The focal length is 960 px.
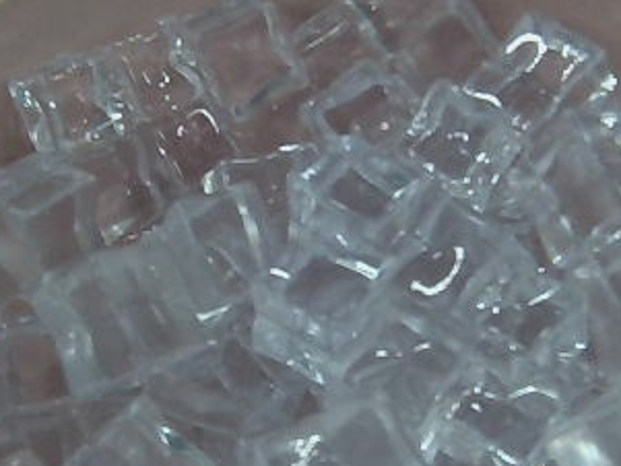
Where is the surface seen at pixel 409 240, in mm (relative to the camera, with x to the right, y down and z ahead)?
(22, 2, 211)

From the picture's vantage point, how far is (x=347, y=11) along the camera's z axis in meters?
0.244

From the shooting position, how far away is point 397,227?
213 millimetres

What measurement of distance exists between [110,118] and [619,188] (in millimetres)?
116

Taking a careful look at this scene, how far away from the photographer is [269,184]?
0.229 m

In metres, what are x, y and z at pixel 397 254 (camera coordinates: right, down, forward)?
(0.019, 0.005, 0.209)

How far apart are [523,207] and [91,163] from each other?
0.324ft

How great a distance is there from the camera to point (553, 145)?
22.1cm

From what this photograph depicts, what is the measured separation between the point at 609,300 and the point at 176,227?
3.72 inches

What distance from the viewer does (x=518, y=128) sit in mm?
229

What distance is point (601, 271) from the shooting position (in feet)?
0.658

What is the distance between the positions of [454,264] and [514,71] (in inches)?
2.25

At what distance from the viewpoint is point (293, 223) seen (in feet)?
0.710

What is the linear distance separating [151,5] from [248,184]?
5.0cm

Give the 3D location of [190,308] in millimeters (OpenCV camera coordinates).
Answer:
(-26, 16, 205)

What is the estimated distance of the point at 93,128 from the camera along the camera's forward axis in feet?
0.730

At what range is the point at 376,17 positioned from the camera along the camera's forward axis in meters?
0.250
